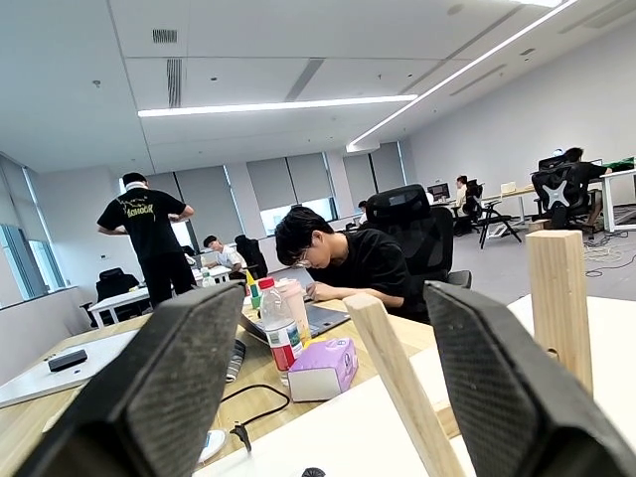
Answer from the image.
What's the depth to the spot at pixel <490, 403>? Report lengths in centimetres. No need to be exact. 6 cm
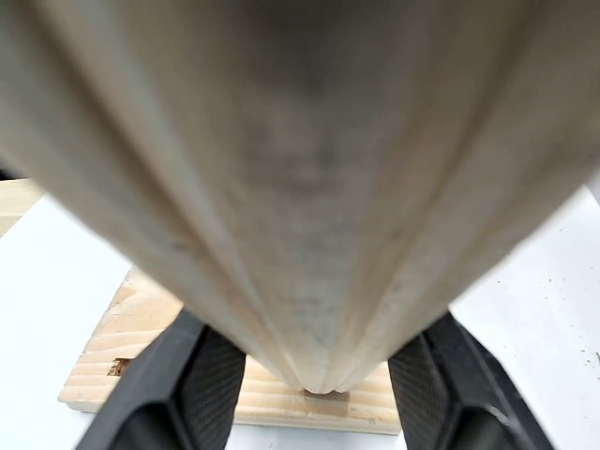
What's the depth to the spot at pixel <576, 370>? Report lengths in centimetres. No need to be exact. 18 cm
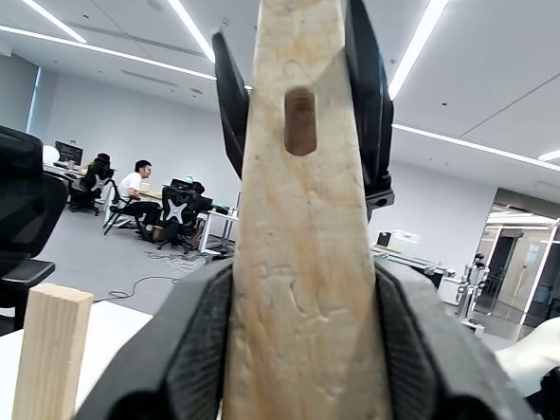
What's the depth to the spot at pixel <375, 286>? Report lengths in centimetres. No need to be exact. 7 cm
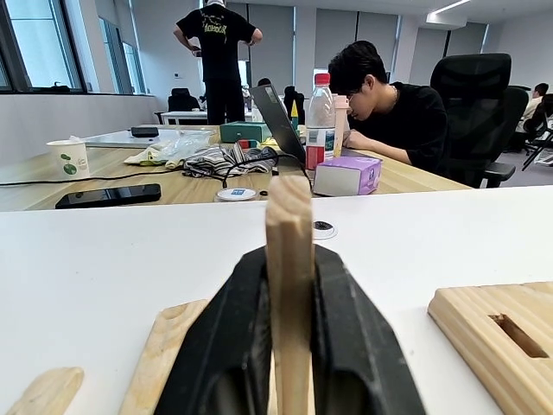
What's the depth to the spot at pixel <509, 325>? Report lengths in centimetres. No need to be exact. 16 cm
